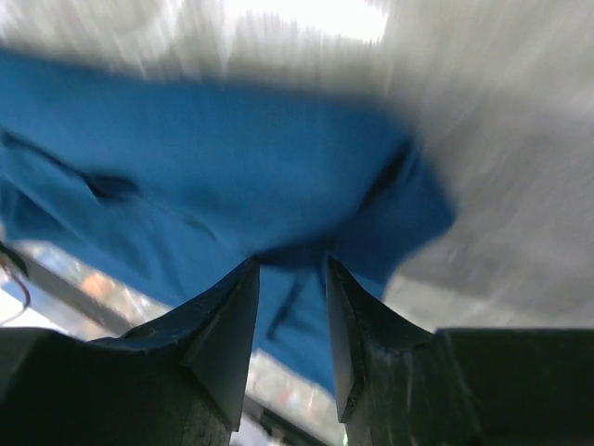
Operator: Measure the sideways offset of the blue cloth at (163, 183) from the jaws.
Robot: 5.4 cm to the left
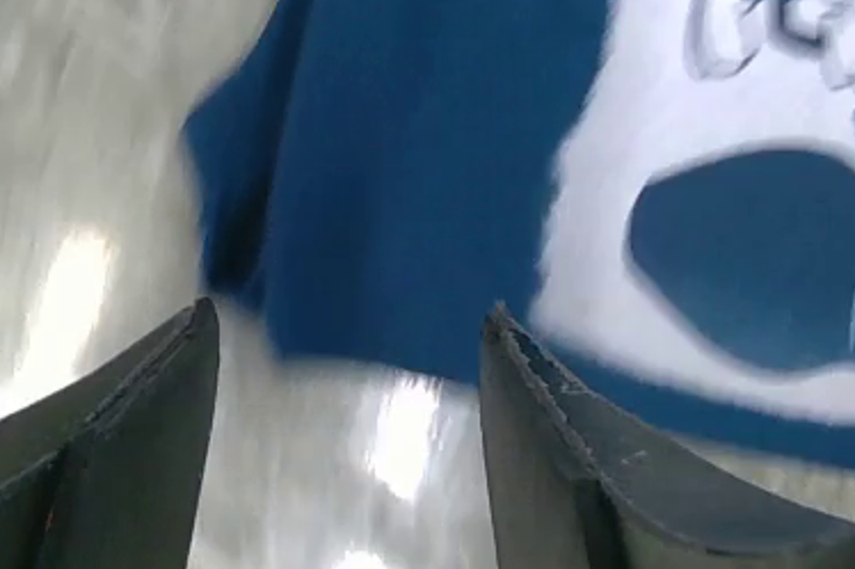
Operator: Measure the sideways offset of the blue cloth at (643, 51) from the jaws.
Robot: 7.1 cm to the right
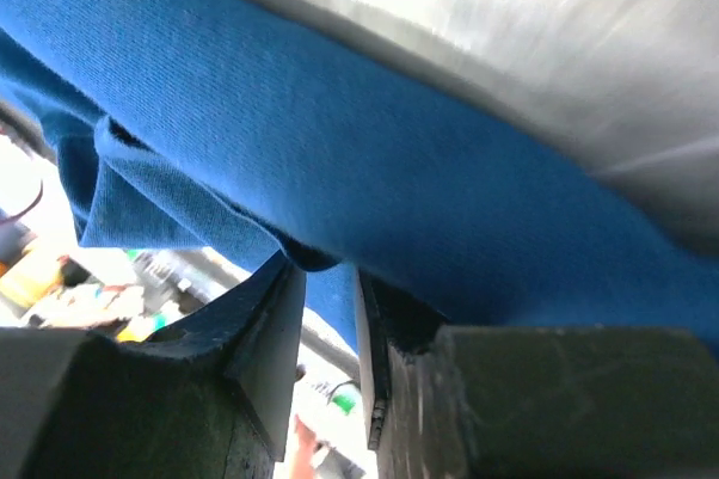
Operator: Measure the sideways offset of the blue cloth at (206, 121) from the jaws.
Robot: 2.1 cm to the left
